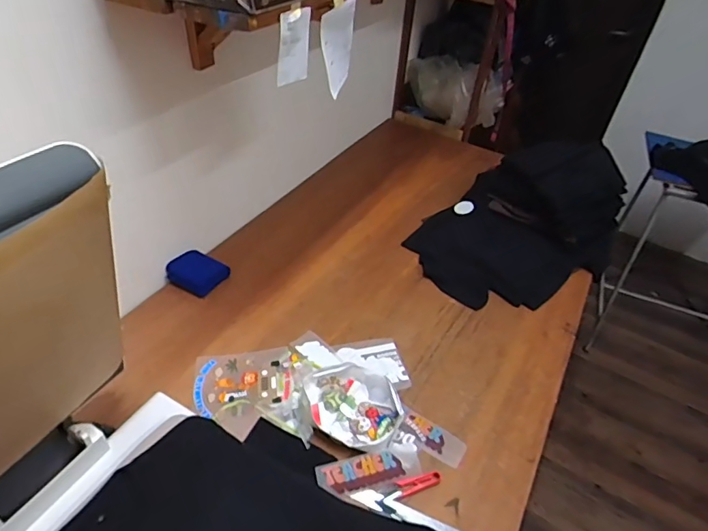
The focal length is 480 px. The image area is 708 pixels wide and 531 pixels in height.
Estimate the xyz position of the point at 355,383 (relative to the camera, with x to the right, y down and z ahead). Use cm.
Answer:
(0.3, 24.1, 99.0)

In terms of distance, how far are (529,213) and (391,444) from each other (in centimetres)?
77.3

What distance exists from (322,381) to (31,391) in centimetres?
50.5

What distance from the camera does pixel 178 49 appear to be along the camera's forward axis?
955mm

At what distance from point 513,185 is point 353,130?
0.679 m

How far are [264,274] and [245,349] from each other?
0.246m

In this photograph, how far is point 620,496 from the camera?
5.817 feet

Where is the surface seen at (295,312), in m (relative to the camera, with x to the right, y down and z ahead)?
(-0.142, 0.114, 1.165)

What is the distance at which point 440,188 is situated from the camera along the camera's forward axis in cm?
162.5

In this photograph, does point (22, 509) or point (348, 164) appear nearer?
point (22, 509)

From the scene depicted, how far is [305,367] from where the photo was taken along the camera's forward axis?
40.23 inches

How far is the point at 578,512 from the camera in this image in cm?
168.2

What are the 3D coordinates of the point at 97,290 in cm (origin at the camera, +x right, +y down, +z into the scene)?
(-34.6, 3.4, 64.9)

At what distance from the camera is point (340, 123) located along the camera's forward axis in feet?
5.608

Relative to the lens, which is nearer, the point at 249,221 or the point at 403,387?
the point at 403,387

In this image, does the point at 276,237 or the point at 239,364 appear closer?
the point at 239,364

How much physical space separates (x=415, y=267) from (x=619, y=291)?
1.547 m

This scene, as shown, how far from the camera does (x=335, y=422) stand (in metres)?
0.920

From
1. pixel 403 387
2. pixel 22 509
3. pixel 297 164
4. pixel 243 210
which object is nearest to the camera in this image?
pixel 22 509

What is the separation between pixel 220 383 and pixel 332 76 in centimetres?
63.5

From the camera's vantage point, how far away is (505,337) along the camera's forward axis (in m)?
1.159

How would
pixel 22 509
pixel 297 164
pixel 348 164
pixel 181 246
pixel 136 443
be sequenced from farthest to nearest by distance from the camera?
pixel 348 164 → pixel 297 164 → pixel 181 246 → pixel 136 443 → pixel 22 509

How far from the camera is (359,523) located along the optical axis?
2.381 feet
